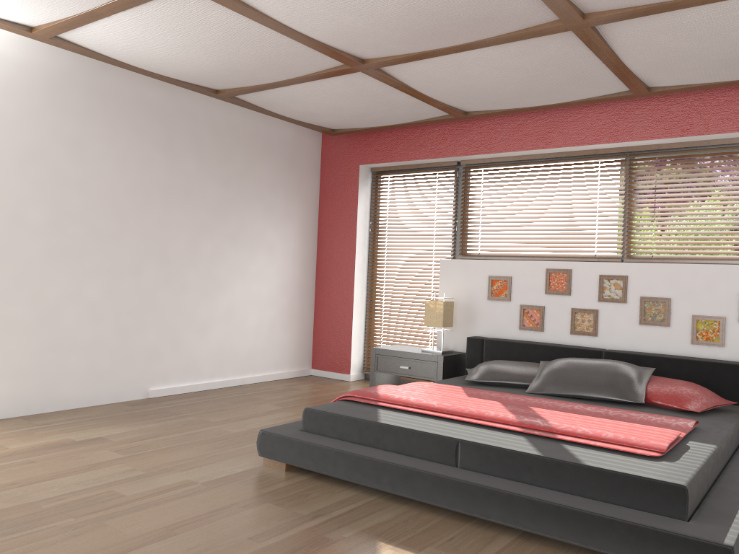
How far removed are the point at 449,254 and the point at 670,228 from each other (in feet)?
6.06

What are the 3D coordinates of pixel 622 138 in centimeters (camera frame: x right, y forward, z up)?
(188, 477, 103)

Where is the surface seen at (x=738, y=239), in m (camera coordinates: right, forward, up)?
(2.60, 4.51, 0.26)

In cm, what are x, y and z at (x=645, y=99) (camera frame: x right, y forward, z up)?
(202, 468, 130)

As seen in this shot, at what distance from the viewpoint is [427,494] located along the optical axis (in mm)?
2731

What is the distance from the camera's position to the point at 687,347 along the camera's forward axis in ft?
14.4

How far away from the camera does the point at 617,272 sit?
467cm

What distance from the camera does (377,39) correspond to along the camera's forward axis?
3575 mm

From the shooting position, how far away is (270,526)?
2535 millimetres

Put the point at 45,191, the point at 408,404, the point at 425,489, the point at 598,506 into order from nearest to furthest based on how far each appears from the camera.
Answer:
the point at 598,506 < the point at 425,489 < the point at 408,404 < the point at 45,191

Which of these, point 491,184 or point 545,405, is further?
point 491,184

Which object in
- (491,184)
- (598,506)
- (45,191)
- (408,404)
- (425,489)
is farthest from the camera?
(491,184)

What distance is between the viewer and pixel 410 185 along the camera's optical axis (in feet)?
20.2

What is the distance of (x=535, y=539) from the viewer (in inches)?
99.4

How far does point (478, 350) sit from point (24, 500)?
3.35 metres

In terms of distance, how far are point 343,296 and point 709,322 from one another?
322cm

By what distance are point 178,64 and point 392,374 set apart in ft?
9.94

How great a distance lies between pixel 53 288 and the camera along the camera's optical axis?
4.33m

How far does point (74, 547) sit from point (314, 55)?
9.75 ft

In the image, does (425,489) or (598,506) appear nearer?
(598,506)

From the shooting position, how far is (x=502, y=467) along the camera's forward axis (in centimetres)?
270

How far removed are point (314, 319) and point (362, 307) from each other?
1.76ft

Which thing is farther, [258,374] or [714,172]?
[258,374]
